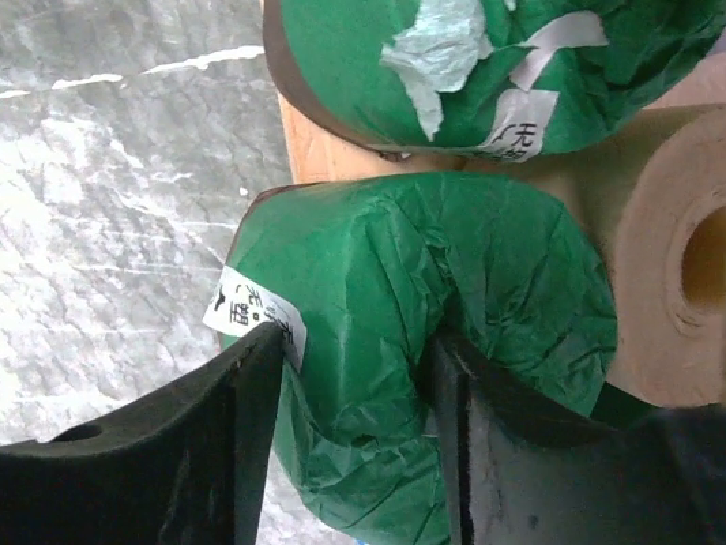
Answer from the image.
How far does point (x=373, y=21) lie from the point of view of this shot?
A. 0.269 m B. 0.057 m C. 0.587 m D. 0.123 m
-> D
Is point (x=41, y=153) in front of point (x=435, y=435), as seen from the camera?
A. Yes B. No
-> B
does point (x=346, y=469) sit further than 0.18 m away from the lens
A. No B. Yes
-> A
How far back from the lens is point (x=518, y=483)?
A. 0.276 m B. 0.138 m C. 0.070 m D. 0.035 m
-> C
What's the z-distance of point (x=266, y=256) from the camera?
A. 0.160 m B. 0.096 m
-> A
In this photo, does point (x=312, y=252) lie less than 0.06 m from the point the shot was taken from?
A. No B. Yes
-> A
